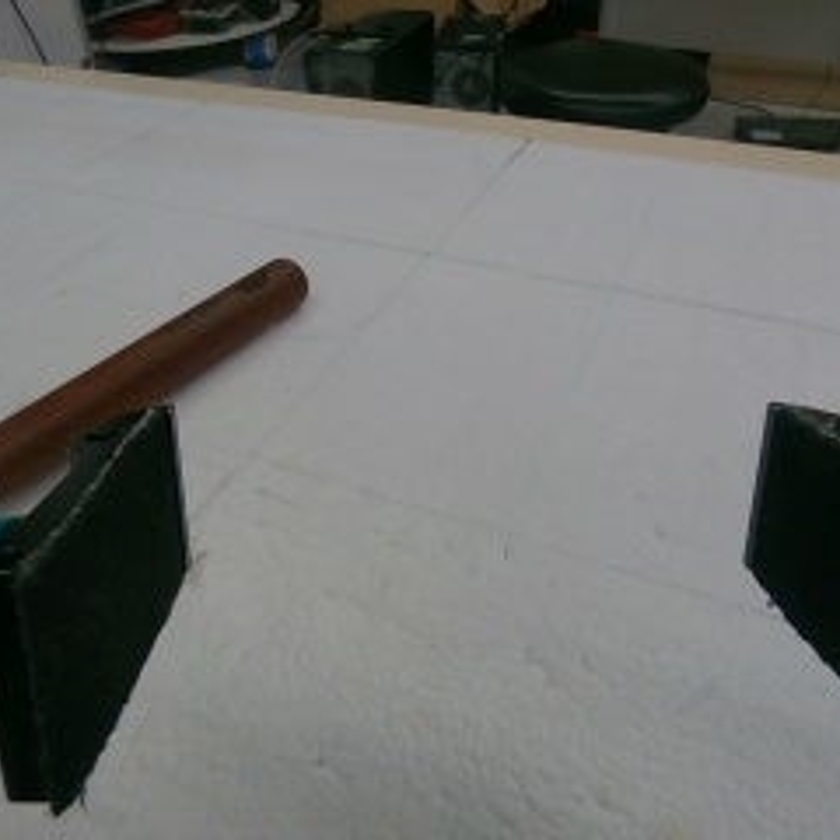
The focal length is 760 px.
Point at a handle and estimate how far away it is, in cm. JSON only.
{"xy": [127, 383], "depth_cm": 21.6}
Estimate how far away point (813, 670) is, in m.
0.15
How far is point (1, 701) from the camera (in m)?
0.07
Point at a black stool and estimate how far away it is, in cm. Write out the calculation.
Location: (586, 78)
Edge pixels: (503, 71), (708, 94)
Size in pixels = sqrt((708 - 503)^2 + (94 - 71)^2) = 206 px
Actual size ≈ 29.2 cm
Distance from the camera = focal length * actual size / size in pixels = 760 * 29.2 / 206 = 107.7 cm
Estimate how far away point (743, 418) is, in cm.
21.3
